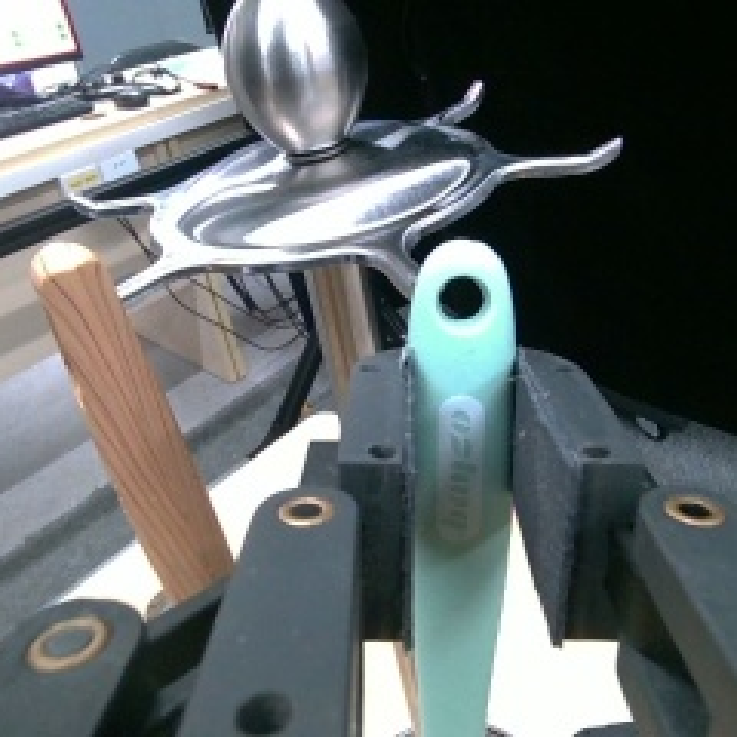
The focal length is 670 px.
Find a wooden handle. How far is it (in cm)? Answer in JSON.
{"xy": [127, 428], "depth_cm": 13.8}
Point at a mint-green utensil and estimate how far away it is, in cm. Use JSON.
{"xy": [459, 354], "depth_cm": 10.1}
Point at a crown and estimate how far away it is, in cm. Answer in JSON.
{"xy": [327, 185], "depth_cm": 14.5}
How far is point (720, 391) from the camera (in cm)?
124.1
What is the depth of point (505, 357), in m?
0.10
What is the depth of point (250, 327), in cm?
201.4
